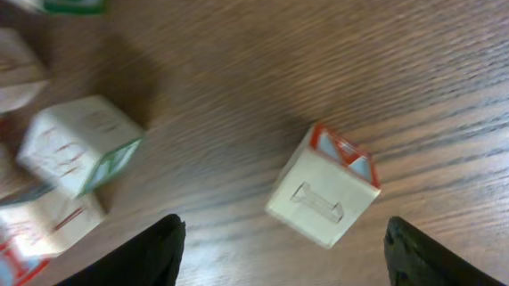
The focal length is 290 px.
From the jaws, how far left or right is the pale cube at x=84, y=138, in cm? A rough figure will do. 9 cm to the left.
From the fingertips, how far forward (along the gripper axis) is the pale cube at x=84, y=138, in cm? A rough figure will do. 4 cm.
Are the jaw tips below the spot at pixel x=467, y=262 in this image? No.
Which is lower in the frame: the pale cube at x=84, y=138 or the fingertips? The fingertips.
